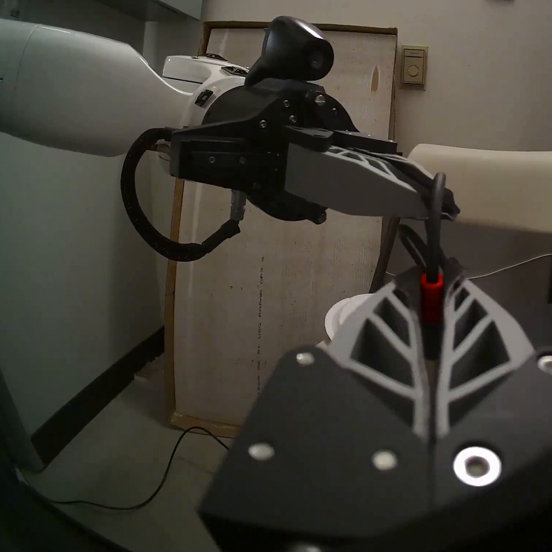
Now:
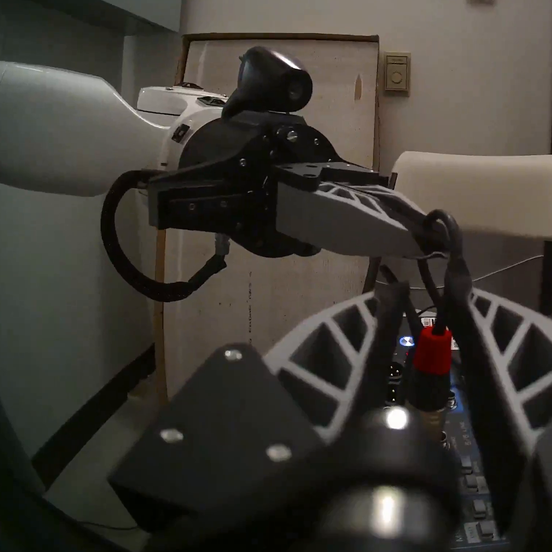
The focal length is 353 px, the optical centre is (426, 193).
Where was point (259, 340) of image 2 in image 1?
[268, 326]
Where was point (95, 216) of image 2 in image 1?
[111, 198]
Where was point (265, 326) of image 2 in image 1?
[275, 312]
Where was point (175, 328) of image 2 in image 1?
[185, 311]
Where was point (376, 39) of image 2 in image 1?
[394, 31]
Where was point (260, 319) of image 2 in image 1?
[271, 304]
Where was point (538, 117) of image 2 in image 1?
out of view
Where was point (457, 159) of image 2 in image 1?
[471, 152]
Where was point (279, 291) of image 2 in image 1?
[290, 277]
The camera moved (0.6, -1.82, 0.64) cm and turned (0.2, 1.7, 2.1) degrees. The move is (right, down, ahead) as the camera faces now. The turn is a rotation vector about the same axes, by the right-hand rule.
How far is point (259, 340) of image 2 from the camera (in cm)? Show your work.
Same point in image 1: (268, 326)
Lens distortion: too large to triangulate
Depth by eye ~ 94.2 cm
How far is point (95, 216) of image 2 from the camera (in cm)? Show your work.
Same point in image 1: (111, 198)
Lens distortion: too large to triangulate
Depth by eye ~ 93.7 cm
